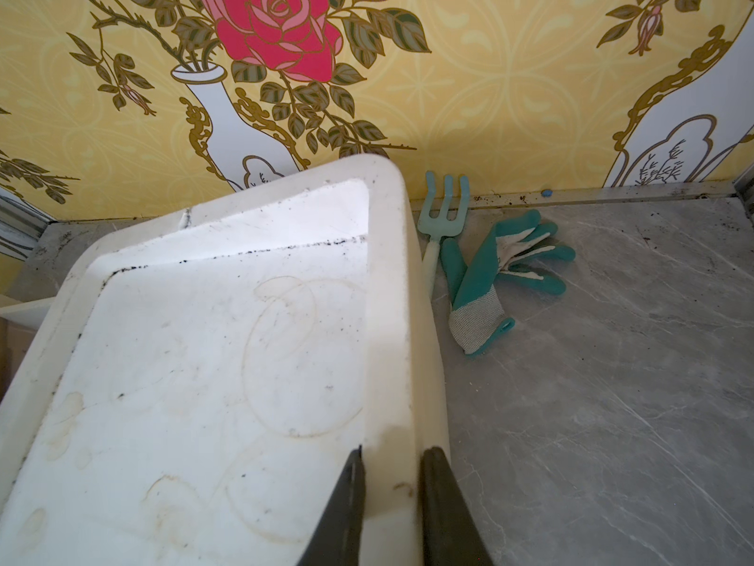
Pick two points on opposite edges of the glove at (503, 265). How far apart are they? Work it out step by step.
True size: about 16.0 cm
Edge pixels: (451, 304), (556, 227)
Size in the image = sqrt((556 - 451)^2 + (304 - 227)^2) = 130 px
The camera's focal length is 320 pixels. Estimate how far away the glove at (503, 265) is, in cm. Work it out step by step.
Distance from the camera = focal length * true size / size in the image = 320 * 16.0 / 130 = 39.4 cm
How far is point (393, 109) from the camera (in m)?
0.373
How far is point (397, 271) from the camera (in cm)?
11.5
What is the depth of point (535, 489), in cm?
30.0
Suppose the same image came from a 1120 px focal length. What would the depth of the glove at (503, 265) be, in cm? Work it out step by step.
Distance from the camera = focal length * true size / size in the image = 1120 * 16.0 / 130 = 137.8 cm
